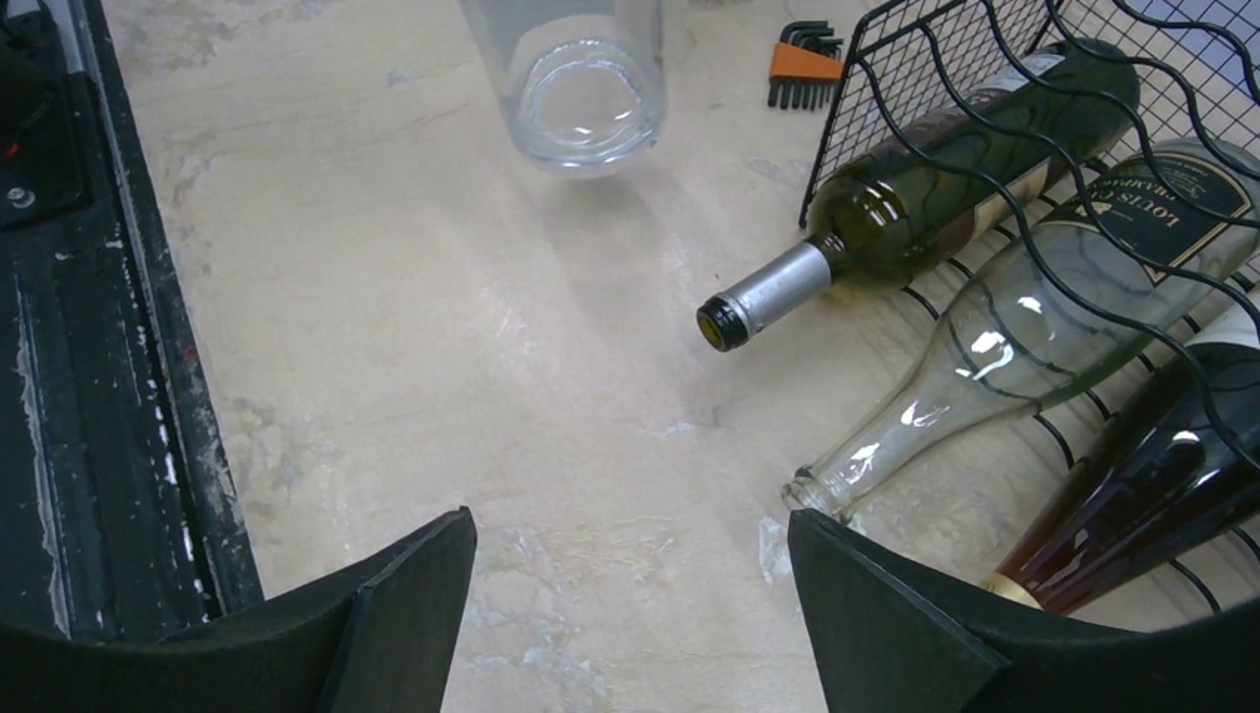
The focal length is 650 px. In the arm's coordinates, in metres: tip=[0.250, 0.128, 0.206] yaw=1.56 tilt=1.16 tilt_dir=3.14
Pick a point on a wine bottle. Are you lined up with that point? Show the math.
Wine bottle: pixel (1021, 348)
Spot straight below the gripper: (640, 596)
Offset right in the picture ≈ 0.182 m
Offset up in the picture ≈ 0.102 m
Picture right, in the arm's axes = (cos(yaw), sin(yaw)) = (cos(1.56), sin(1.56)) = (0.011, 1.000)
Picture up, in the arm's axes = (-sin(yaw), cos(yaw)) = (-1.000, 0.011)
Move = offset right * picture right + offset up * picture up = 0.182 * (0.011, 1.000) + 0.102 * (-1.000, 0.011) = (-0.100, 0.183) m
Goal = tip + move = (0.250, 0.128) + (-0.100, 0.183) = (0.150, 0.311) m
Length of the move = sqrt((-0.100)^2 + 0.183^2) = 0.209 m
Lined up (within 0.02 m)? 0.209 >= 0.02, so no
